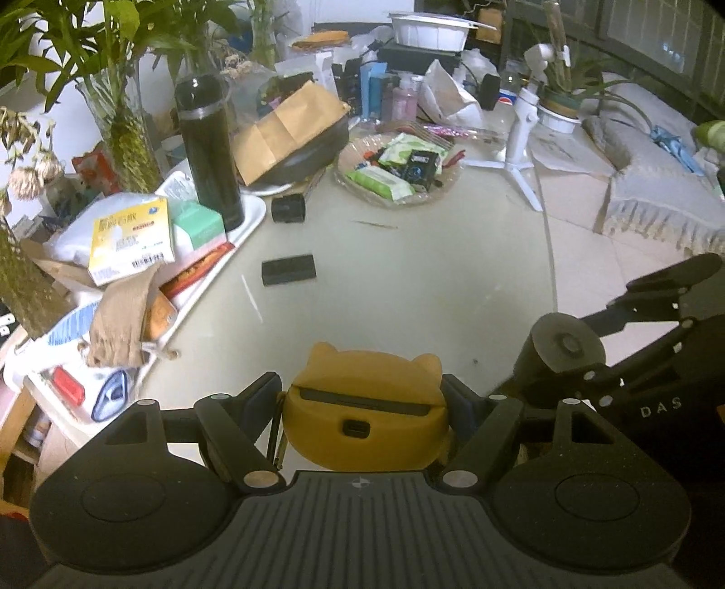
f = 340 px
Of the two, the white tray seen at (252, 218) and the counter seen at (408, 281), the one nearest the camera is the counter.
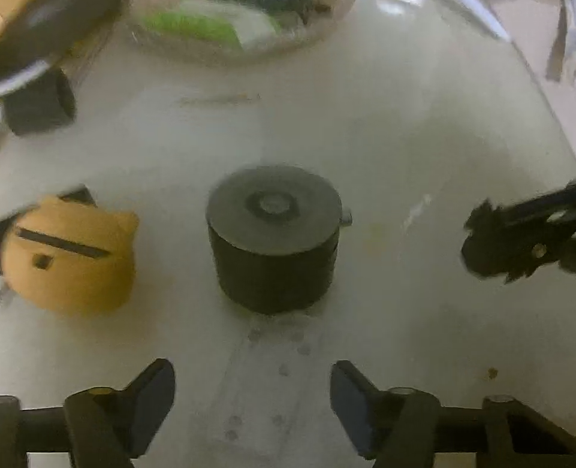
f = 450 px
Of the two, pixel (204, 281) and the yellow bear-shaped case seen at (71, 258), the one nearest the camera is the yellow bear-shaped case seen at (71, 258).
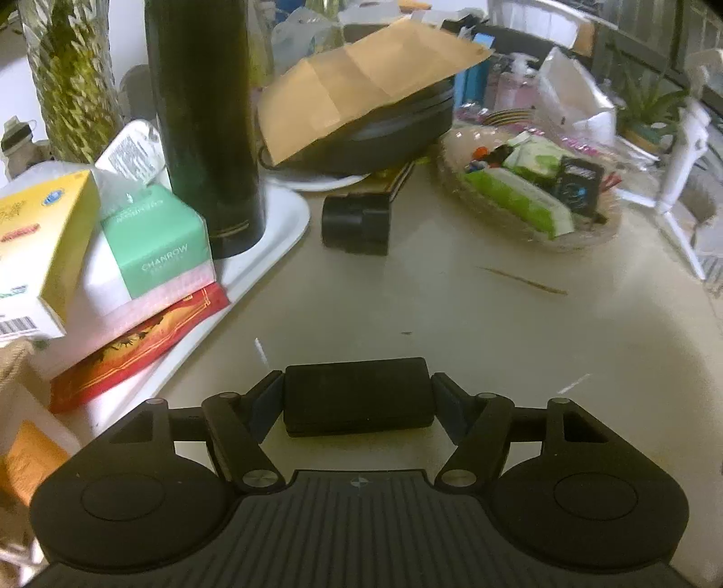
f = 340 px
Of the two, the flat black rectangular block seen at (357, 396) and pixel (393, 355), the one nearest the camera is the flat black rectangular block seen at (357, 396).
